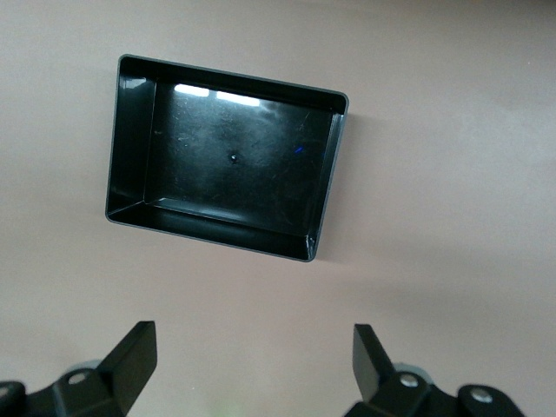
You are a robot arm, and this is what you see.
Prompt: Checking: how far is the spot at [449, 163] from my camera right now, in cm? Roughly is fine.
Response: The camera sees the spot at [449, 163] at a depth of 55cm.

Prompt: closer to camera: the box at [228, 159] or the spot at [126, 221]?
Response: Between the box at [228, 159] and the spot at [126, 221], the one that comes first in depth is the spot at [126, 221].

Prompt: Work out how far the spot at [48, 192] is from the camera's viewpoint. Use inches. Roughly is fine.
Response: The camera sees the spot at [48, 192] at a depth of 24in.

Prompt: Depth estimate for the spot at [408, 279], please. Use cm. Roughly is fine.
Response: From the viewpoint of this photo, the spot at [408, 279] is 59cm away.

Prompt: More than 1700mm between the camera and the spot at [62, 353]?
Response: Nope

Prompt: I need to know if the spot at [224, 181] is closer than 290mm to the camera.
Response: Nope

